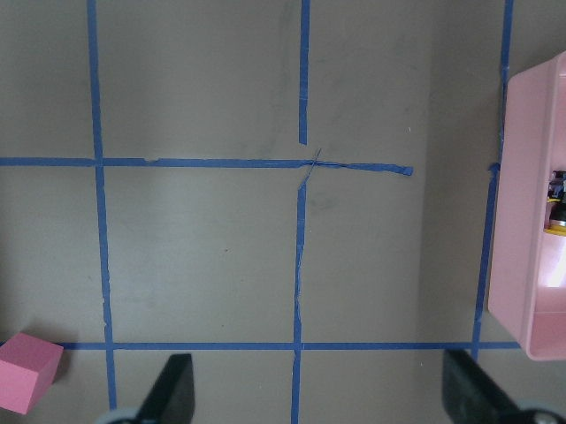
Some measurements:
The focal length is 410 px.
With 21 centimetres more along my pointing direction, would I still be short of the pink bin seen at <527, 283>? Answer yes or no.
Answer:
yes
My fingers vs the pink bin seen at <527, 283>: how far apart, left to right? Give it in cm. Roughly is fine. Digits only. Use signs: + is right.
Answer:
25
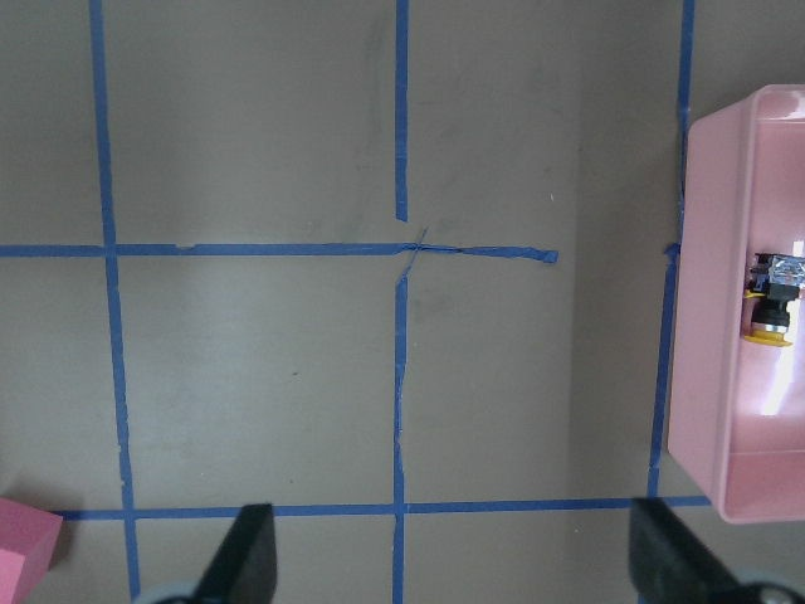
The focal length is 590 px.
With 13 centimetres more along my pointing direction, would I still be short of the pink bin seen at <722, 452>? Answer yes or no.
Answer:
yes
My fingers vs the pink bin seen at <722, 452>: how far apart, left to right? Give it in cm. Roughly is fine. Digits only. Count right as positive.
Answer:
22
